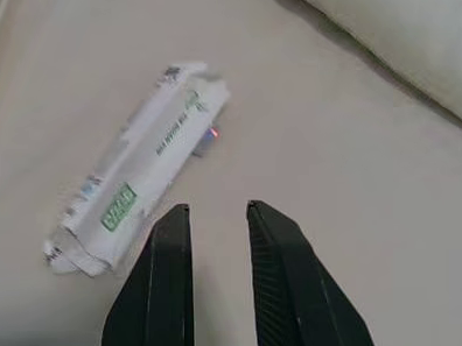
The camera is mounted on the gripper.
Operator: Give me the depth of the bed at (344, 186). (Unit: centimeters) Round it.
Robot: It's about 25cm away.
Operator: What's the camera's distance to the crumpled white wrapper at (137, 171) in centimeters? Round it.
Robot: I'd estimate 22cm.
Operator: Jaw opening for the crumpled white wrapper at (137, 171) in centimeters? Round it.
Robot: Maybe 3cm.
Operator: How much distance lies between the crumpled white wrapper at (137, 171) and the bed at (344, 186), point to point in centimeters? Round it.
Robot: I get 11cm.
